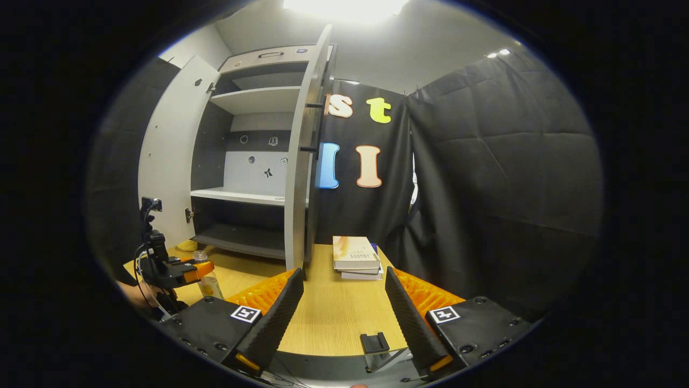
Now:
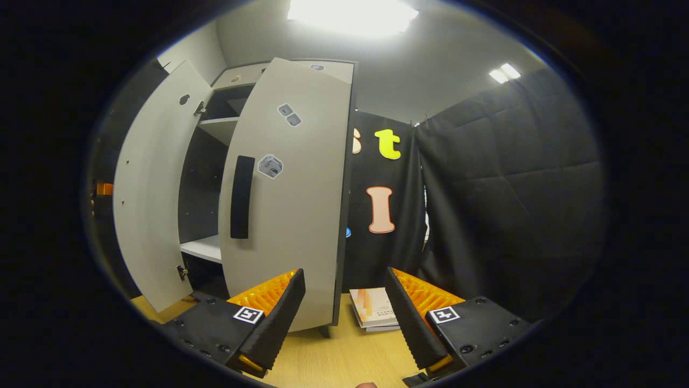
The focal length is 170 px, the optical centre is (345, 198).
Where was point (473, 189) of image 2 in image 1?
[454, 149]
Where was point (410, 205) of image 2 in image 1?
[398, 165]
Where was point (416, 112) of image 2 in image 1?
[411, 83]
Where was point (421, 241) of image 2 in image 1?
[408, 199]
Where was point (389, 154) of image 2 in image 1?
[380, 119]
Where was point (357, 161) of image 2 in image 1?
[347, 124]
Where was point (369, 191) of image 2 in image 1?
[358, 149]
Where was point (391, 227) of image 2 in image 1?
[378, 183]
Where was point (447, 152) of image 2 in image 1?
[432, 117]
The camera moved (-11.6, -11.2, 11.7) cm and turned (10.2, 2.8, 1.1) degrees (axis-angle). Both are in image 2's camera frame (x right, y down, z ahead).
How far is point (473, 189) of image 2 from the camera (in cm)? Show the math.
Match in image 1: (454, 149)
Lens distortion: too large to triangulate
Estimated depth ~ 67.5 cm
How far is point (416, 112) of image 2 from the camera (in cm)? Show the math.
Match in image 1: (411, 83)
Lens distortion: too large to triangulate
Estimated depth ~ 123.9 cm
